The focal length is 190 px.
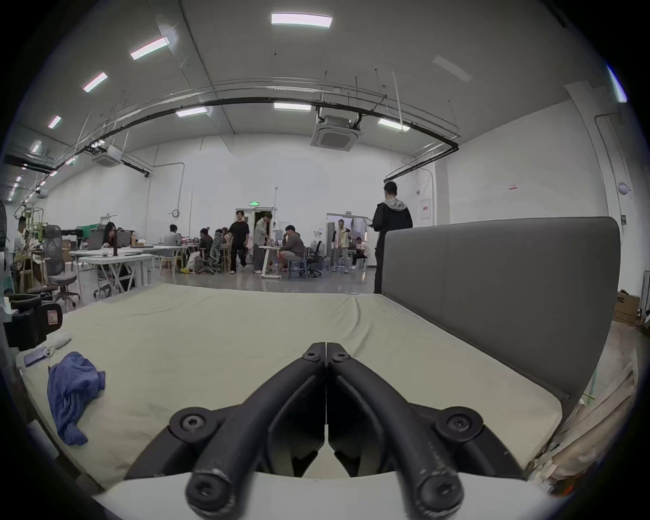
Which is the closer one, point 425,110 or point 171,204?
point 425,110

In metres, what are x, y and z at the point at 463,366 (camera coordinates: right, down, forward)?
(0.464, 0.353, 0.467)

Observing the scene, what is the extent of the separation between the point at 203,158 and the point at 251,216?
10.989 ft

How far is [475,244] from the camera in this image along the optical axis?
2.019 ft

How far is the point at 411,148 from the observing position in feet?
22.242

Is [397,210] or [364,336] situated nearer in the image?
[364,336]

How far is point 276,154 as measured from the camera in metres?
6.666

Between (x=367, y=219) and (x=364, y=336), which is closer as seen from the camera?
(x=364, y=336)

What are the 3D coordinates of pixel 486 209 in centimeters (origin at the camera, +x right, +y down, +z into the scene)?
(552.9, -172.2, 488.4)

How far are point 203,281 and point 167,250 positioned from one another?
1.568 meters

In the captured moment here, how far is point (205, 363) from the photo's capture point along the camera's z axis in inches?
18.19

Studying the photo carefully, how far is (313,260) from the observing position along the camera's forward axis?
200.51 inches

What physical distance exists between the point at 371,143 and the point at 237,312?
8.360 m

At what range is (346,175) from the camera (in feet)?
23.608

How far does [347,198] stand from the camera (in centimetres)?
730.4

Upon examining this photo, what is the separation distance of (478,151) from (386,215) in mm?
6232

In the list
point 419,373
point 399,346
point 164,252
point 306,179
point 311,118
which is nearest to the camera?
point 419,373

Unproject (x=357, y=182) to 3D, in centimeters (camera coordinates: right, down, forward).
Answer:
(132.6, -311.5, 729.6)

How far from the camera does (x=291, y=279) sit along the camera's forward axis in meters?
4.659

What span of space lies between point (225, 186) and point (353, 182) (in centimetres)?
506.7

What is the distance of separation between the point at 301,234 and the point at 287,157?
10.203 feet

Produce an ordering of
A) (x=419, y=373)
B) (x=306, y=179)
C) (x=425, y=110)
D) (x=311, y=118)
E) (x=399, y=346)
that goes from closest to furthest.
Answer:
(x=419, y=373)
(x=399, y=346)
(x=425, y=110)
(x=311, y=118)
(x=306, y=179)

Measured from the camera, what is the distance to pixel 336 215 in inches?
286.90
